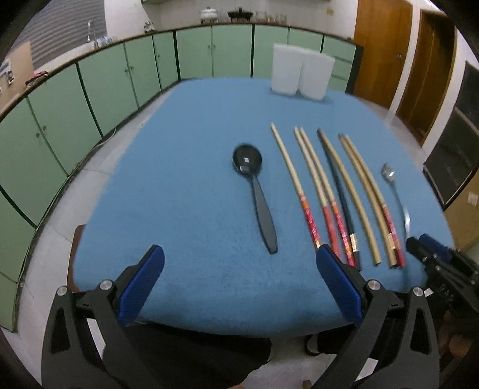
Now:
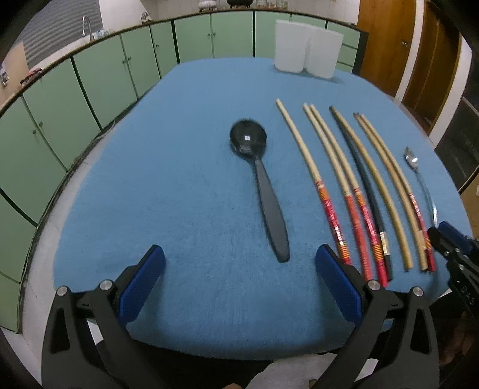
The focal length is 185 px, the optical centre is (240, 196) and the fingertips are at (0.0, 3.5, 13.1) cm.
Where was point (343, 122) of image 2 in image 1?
[328, 144]
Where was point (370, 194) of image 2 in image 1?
[344, 204]
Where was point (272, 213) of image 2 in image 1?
[264, 218]
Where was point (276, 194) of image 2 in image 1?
[268, 204]
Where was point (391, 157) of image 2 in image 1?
[368, 173]
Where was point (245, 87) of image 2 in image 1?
[244, 110]
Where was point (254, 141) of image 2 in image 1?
[252, 163]
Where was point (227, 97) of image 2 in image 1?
[228, 121]
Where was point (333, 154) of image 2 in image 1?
[316, 172]
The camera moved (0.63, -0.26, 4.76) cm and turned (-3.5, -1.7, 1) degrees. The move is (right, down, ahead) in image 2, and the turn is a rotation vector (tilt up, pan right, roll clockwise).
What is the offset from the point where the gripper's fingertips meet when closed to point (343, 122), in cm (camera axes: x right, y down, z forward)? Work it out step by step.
In image 1: (328, 144)
Lens distortion: too large to triangulate
Estimated depth ≈ 20.8 cm
Right of the camera ≈ 14.0 cm
Down from the camera ≈ -10.1 cm
From the fingertips = (right, down, depth) - fingertips = (14.0, -10.1, 20.8) - (0.0, 3.5, 13.1) = (14.0, -13.6, 7.7) cm
Is that point where the fingertips would close? no
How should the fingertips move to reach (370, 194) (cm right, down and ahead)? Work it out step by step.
In image 1: (344, 204)
Lens distortion: too large to triangulate
Estimated depth ≈ 14.1 cm
Right of the camera ≈ 12.1 cm
Down from the camera ≈ -0.2 cm
From the fingertips = (right, down, depth) - fingertips = (12.1, -0.2, 14.1) - (0.0, 3.5, 13.1) = (12.1, -3.7, 1.0) cm
Is that point where the fingertips would close? no
